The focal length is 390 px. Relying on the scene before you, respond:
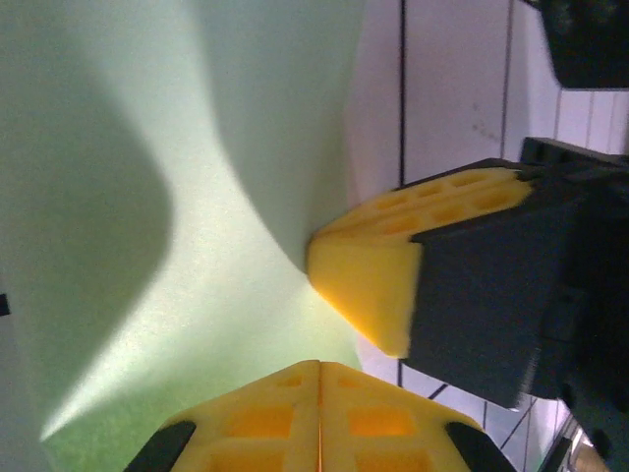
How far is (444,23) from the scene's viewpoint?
0.521 ft

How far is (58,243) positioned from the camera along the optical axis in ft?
0.243

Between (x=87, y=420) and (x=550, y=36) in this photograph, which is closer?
(x=87, y=420)

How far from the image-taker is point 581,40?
0.103 metres

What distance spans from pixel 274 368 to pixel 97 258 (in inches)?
2.43

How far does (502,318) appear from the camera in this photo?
0.092 meters

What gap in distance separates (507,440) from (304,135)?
0.306m

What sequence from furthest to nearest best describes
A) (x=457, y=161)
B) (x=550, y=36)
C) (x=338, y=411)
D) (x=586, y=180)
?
(x=457, y=161) > (x=550, y=36) > (x=586, y=180) > (x=338, y=411)

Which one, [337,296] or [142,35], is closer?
[142,35]

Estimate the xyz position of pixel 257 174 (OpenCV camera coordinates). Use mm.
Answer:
(-15, -17, 105)

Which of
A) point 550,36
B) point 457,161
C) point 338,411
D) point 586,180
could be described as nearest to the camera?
point 338,411

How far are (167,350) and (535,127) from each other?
25.8 cm

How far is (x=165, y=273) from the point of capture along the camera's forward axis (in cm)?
9.0

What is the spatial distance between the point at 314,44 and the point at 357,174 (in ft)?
0.140

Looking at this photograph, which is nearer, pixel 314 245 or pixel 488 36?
pixel 314 245

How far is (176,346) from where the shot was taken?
0.094 m

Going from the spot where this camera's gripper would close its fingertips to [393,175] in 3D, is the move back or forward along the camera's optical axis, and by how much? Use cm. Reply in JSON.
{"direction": "forward", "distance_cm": 5.4}

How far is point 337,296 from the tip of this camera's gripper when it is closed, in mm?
27

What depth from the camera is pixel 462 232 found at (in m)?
0.087

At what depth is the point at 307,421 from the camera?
64 millimetres

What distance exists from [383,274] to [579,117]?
1.064 feet

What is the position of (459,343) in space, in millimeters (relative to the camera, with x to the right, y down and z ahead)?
(37, 26, 97)

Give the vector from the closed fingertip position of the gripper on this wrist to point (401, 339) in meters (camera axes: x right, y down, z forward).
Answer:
(0.022, -0.008, 0.007)

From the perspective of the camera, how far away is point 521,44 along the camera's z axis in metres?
0.217

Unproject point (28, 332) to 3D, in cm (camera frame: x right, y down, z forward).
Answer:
(-5.4, 1.8, 7.3)

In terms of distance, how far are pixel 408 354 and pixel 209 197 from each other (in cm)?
6.5

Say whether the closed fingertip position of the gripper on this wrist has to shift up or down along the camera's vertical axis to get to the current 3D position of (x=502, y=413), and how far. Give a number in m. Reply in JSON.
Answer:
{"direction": "down", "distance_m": 0.094}
